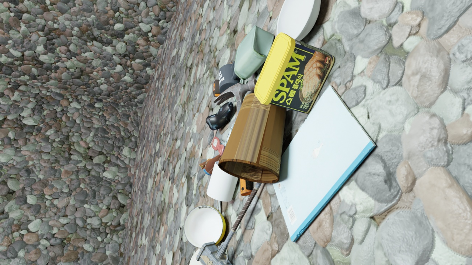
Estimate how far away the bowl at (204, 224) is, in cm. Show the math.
Edges: (200, 206), (200, 248)
Real span ≈ 11.9 cm
Span in the image = 248 - 206 = 42 px
Focal length ≈ 340 px
Distance = focal length × real span / span in the image = 340 × 11.9 / 42 = 96.3 cm
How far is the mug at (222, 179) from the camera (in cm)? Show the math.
Edges: (218, 162), (208, 196)
Real span ≈ 10.0 cm
Span in the image = √((218 - 208)² + (196 - 162)²) = 35 px
Distance = focal length × real span / span in the image = 340 × 10.0 / 35 = 97.1 cm
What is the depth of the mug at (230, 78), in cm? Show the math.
Edges: (222, 66), (230, 86)
Real span ≈ 6.8 cm
Span in the image = √((230 - 222)² + (86 - 66)²) = 22 px
Distance = focal length × real span / span in the image = 340 × 6.8 / 22 = 105.1 cm
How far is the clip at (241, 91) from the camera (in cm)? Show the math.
Edges: (238, 82), (238, 104)
Real span ≈ 6.6 cm
Span in the image = 104 - 82 = 22 px
Distance = focal length × real span / span in the image = 340 × 6.6 / 22 = 102.0 cm
